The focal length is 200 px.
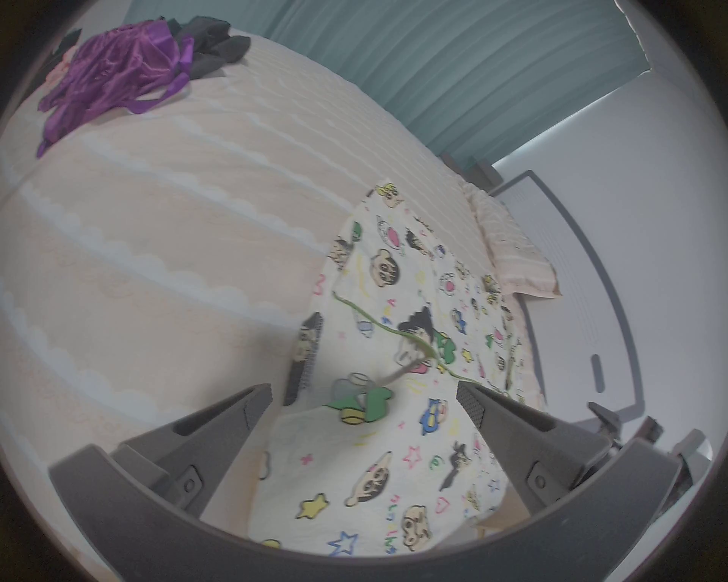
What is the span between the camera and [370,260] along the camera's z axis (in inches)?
7.94

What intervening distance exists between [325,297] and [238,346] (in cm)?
7.5

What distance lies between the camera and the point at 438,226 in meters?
0.399

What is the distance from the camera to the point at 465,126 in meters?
1.035

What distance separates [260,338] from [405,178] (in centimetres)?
43.9

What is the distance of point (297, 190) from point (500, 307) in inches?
19.46

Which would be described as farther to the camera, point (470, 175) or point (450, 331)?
point (470, 175)

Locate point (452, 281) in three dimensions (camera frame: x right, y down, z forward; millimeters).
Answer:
(155, -17, 322)

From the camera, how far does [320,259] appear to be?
16.8 centimetres

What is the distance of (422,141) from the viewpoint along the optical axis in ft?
3.821

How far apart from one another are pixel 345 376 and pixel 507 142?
6.211 ft

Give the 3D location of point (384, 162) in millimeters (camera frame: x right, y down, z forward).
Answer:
(46, -270, 366)

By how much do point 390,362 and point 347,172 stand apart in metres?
0.256

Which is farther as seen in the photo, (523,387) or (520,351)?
(523,387)

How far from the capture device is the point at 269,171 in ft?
0.557

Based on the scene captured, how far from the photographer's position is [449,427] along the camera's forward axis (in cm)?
18.6

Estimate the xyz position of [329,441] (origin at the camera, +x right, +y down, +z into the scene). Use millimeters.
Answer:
(-22, 99, 109)

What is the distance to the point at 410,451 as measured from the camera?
0.469ft

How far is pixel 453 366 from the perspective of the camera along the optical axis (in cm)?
22.0

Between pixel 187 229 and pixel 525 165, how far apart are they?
1.747 meters

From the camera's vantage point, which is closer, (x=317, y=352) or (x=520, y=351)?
(x=317, y=352)

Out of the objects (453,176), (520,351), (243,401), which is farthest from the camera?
(453,176)

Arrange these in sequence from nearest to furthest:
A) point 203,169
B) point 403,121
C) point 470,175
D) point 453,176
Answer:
point 203,169 → point 453,176 → point 403,121 → point 470,175
